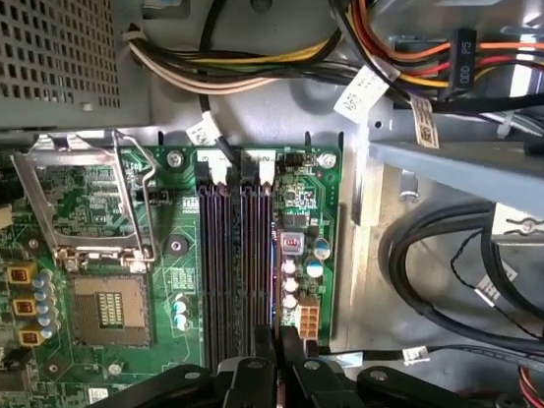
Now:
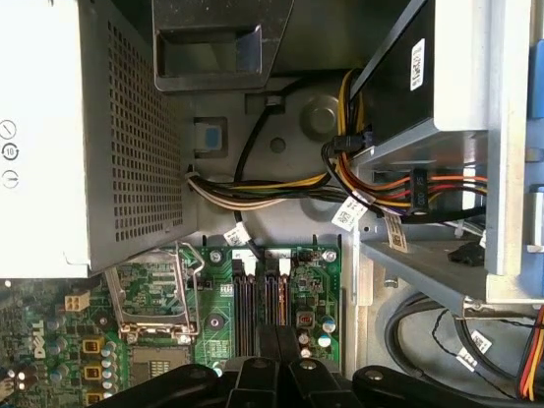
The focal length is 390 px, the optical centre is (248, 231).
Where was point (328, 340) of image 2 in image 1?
[319, 269]
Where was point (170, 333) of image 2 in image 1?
[119, 259]
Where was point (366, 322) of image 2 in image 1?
[367, 247]
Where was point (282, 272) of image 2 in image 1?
[263, 181]
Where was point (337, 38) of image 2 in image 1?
out of view
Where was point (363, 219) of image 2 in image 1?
[375, 110]
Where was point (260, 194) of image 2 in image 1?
[235, 70]
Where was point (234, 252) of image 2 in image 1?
[200, 153]
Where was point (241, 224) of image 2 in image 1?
[209, 115]
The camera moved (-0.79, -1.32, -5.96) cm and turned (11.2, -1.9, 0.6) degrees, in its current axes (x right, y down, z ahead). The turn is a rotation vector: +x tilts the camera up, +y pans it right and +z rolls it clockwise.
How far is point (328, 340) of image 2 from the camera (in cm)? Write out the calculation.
In image 1: (319, 269)
Lens distortion: small
With the camera's turn undone = (319, 269) rotated by (-11.2, 1.9, -0.6) degrees = (336, 348)
Shift in x = 336 - 328 = 8 px, too small to triangulate
Depth by eye ≈ 24.1 cm
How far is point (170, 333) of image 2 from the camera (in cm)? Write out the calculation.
In image 1: (119, 259)
Lens distortion: small
With the camera's turn undone = (119, 259) rotated by (-11.2, 1.9, -0.6) degrees = (130, 338)
Shift in x = 130 - 170 = -40 px
Pixels from centre = 130 - 248 = -118 px
Depth = (focal length * move right - pixels from centre * move ahead) / shift = (390 * (-0.79) - (-118) * (-5.96)) / (-40) = (-308.1 - 703.28) / (-40) = -1011.38 / (-40) = 25.3 cm
